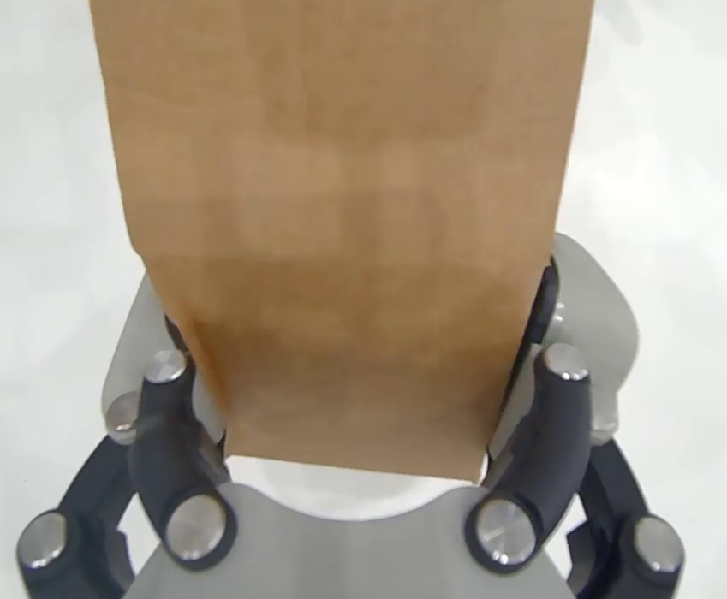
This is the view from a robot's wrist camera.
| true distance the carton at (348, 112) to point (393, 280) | 33 millimetres |
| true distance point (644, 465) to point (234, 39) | 231 millimetres |
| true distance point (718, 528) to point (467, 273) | 217 millimetres |
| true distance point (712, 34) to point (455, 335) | 209 millimetres |
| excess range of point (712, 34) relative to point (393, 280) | 86 millimetres |
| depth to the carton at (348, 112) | 67 millimetres |
